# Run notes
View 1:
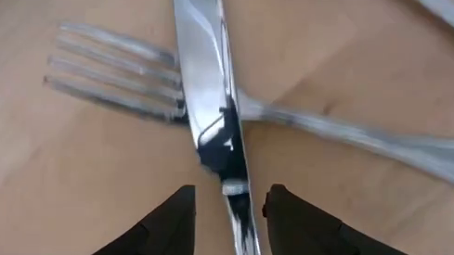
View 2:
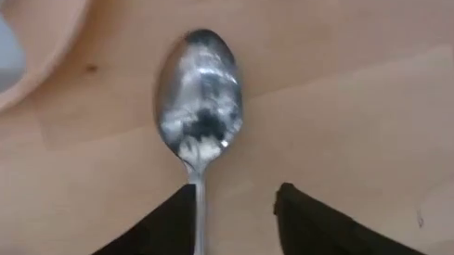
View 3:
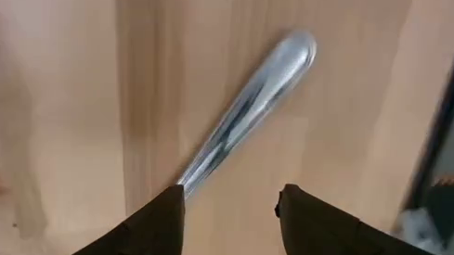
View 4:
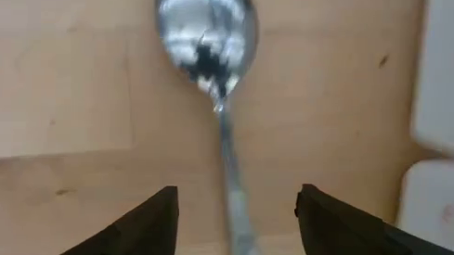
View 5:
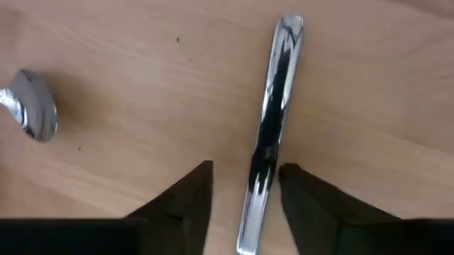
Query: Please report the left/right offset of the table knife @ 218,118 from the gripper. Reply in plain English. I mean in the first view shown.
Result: Looks like 0.6 centimetres left.
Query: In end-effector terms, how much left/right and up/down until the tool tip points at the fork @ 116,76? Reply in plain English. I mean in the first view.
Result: It needs 4.6 centimetres left and 4.2 centimetres up.
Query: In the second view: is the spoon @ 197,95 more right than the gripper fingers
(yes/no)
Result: No.
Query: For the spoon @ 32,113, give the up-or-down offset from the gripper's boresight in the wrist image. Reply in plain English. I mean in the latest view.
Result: Should be 3.0 centimetres up.
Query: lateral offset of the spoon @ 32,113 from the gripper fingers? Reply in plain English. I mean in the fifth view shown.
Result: Roughly 9.1 centimetres left for the spoon @ 32,113.
